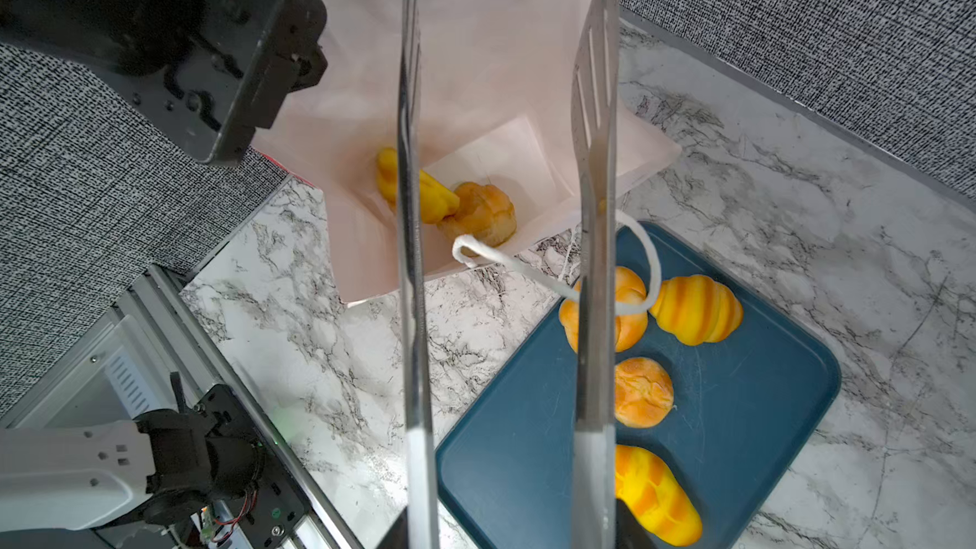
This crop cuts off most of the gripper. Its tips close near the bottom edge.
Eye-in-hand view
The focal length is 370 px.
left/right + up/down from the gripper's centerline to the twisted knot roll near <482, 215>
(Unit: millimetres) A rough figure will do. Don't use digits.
Thirty-one millimetres left and ten millimetres up.

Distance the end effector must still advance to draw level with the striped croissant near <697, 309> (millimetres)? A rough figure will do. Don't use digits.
Two hundred seventy-six millimetres.

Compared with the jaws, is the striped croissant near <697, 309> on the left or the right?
Right.

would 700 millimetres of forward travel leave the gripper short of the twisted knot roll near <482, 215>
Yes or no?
No.

